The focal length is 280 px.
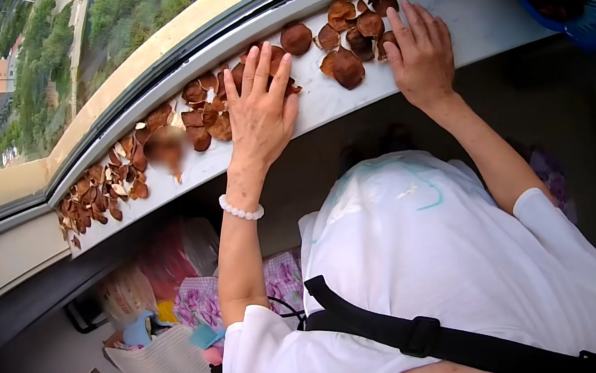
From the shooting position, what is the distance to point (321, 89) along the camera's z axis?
1.207 feet

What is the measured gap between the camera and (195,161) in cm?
44.5

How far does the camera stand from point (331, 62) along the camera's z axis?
1.155 ft

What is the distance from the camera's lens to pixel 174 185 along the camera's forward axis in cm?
46.6

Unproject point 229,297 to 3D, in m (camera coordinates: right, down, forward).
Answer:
(-0.099, 0.153, 0.357)

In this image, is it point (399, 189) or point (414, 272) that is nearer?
point (414, 272)

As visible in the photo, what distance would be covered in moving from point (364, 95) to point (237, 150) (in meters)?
0.187

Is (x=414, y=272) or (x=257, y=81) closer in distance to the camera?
(x=414, y=272)

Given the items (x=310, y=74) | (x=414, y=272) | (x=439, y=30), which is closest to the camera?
(x=414, y=272)

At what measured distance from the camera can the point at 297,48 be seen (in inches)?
13.59

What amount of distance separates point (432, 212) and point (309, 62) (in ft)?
0.853

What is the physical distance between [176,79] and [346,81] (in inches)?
10.36

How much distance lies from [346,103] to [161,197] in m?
0.370

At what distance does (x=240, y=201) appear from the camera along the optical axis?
0.358 m

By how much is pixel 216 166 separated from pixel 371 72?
275mm

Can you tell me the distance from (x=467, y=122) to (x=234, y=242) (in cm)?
34.3

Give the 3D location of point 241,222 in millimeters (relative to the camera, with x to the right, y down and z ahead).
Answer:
(-74, 47, 358)

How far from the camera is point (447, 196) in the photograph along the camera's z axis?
28.9 centimetres

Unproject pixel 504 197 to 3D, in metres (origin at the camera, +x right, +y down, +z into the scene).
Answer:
(0.277, 0.021, 0.303)

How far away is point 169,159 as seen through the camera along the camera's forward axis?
455 mm

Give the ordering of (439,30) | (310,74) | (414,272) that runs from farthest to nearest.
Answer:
(310,74) → (439,30) → (414,272)

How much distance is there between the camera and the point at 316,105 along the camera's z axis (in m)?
0.374
